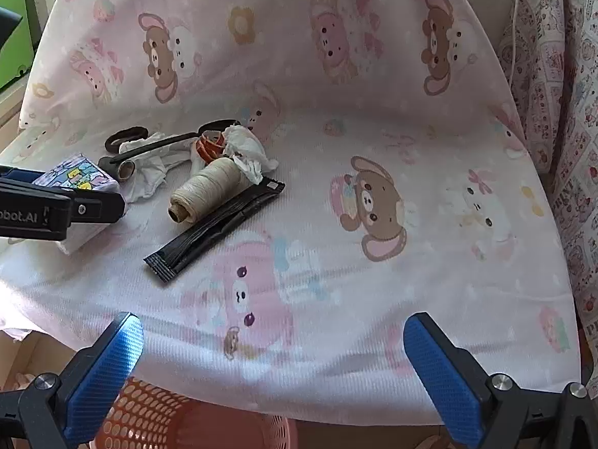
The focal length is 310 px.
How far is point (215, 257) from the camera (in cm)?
17.9
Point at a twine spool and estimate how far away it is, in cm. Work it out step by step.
Position in the image: (216, 182)
Endpoints: (171, 218), (237, 166)
Size in the image = sqrt((237 - 171)^2 + (218 - 166)^2) = 84 px
Real size ≈ 5.4 cm
Distance = focal length * real size / size in the image = 310 * 5.4 / 84 = 19.9 cm
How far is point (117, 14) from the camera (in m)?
0.23
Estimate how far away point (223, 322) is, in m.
0.15
